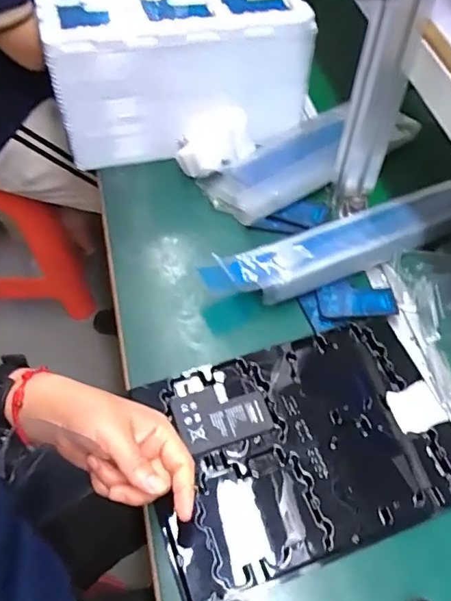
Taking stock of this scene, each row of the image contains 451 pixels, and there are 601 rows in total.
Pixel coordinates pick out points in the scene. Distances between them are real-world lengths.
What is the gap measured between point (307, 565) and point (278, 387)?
16.7 centimetres

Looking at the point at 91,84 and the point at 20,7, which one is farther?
the point at 20,7

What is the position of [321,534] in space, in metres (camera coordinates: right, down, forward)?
(0.084, 0.204, 0.403)

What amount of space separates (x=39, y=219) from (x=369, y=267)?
0.937 metres

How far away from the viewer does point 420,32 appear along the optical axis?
0.481 m

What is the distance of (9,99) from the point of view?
901mm

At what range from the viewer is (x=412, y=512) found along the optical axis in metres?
0.412

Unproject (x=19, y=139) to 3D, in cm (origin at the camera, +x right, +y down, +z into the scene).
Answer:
(-36.6, -28.1, 94.4)

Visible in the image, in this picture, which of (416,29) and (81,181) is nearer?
(416,29)

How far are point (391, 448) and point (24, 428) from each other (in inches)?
12.80

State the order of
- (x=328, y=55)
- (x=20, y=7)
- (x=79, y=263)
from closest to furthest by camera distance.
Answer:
(x=20, y=7) < (x=328, y=55) < (x=79, y=263)

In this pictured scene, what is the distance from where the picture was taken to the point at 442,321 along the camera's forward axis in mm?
522

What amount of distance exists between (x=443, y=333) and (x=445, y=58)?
0.259 metres

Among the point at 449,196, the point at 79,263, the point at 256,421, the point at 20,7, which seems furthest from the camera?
the point at 79,263

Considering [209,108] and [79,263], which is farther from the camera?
[79,263]

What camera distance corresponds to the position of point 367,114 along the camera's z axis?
0.589m

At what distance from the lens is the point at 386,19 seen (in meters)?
0.477

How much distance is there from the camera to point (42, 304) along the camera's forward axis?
1346mm

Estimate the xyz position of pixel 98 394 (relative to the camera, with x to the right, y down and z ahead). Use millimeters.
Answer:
(-100, 76, 389)

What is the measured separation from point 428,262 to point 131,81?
0.411m

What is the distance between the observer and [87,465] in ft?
1.244

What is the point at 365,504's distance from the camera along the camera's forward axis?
0.418 meters

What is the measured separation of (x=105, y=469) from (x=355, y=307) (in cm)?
31.6
